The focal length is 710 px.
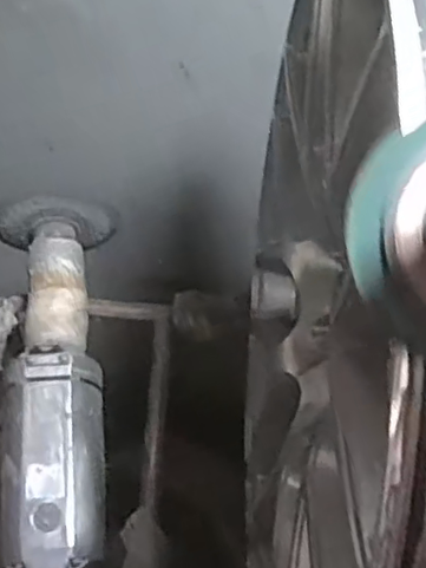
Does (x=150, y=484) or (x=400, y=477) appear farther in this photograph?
(x=150, y=484)

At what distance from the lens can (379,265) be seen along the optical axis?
249 millimetres

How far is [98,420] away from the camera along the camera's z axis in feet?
2.10

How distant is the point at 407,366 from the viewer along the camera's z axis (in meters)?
0.25

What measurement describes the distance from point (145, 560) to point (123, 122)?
46.0cm

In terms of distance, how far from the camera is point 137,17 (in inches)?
28.40

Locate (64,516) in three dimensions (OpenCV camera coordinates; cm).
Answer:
(-12.0, 18.6, 57.4)

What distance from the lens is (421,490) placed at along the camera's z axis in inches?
10.78

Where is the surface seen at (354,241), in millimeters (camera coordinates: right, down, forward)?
(49, -15, 252)

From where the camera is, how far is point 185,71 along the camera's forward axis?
0.76 meters

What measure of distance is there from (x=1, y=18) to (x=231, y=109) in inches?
10.24

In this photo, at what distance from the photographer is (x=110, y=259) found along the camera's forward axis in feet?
2.85

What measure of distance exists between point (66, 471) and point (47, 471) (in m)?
0.02

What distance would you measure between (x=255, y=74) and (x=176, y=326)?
278mm

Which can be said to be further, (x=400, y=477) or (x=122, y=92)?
(x=122, y=92)

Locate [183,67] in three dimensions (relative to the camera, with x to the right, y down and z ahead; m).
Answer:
(-0.032, -0.232, 0.759)

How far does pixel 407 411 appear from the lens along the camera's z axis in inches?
9.95

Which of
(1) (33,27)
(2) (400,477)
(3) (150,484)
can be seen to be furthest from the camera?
(1) (33,27)

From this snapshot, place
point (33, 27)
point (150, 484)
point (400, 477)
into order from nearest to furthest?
point (400, 477)
point (150, 484)
point (33, 27)

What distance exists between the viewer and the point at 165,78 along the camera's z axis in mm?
768

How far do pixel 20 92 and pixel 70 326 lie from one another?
0.27m

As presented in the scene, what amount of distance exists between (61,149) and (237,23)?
0.808ft
